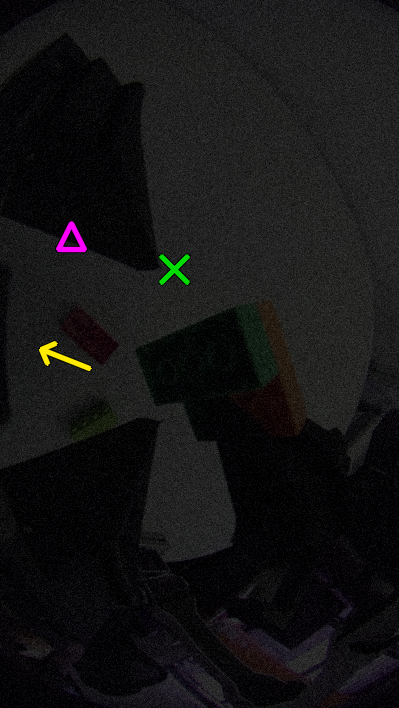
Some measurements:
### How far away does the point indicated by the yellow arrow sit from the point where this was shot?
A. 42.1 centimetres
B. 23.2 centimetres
B

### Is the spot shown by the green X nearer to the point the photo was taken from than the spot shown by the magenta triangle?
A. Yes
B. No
B

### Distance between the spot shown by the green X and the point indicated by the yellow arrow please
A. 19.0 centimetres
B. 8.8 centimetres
A

